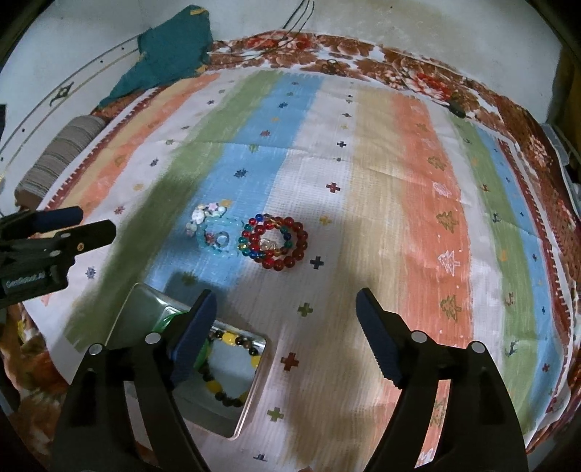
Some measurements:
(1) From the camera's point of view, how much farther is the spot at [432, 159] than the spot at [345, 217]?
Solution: Something like 2.5 in.
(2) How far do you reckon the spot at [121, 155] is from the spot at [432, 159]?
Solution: 26.1 in
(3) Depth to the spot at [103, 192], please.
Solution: 12.8 in from the camera.
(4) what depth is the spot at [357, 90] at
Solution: About 19.0 in from the camera.
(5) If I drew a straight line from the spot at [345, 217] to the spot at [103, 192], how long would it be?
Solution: Looks like 17.7 in.
